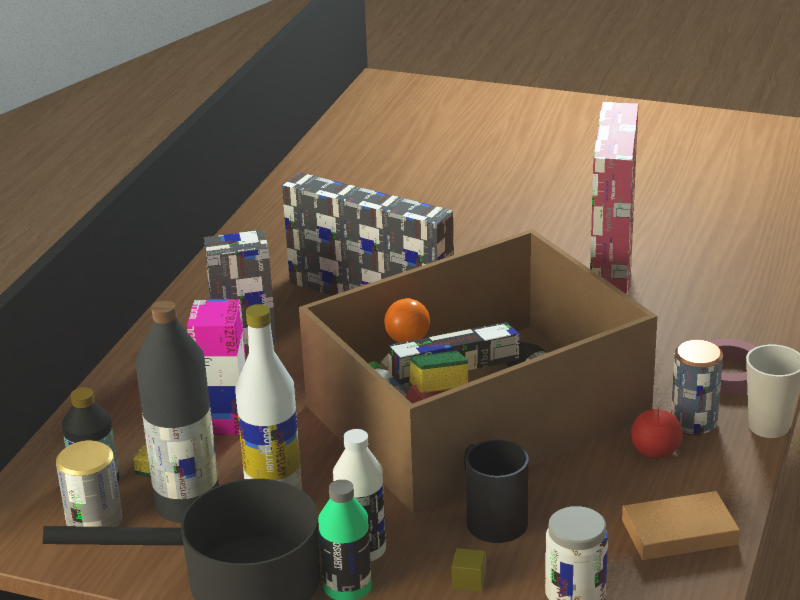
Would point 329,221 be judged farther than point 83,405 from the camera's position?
Yes

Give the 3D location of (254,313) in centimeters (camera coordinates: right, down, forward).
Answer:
(-18.2, 1.7, 211.0)

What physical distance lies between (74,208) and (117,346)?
215.5 centimetres

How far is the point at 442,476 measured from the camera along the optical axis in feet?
7.332

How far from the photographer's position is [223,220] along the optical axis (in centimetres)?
293.4

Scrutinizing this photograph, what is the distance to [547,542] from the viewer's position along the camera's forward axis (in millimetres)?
2038

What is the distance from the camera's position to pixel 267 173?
3089 millimetres

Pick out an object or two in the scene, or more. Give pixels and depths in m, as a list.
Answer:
- box (614, 193): 2.469 m

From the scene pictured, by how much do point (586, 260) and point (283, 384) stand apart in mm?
806

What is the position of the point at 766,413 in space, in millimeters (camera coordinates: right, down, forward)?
(507, 157, 2331)

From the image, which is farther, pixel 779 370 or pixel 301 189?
pixel 301 189

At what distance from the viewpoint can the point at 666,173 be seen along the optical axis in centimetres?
305.0

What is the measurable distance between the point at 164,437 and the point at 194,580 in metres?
0.198

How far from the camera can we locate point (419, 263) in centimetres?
259.4

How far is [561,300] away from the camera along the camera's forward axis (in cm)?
251.3

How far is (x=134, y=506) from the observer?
227.1 cm

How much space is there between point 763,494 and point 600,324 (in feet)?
1.157
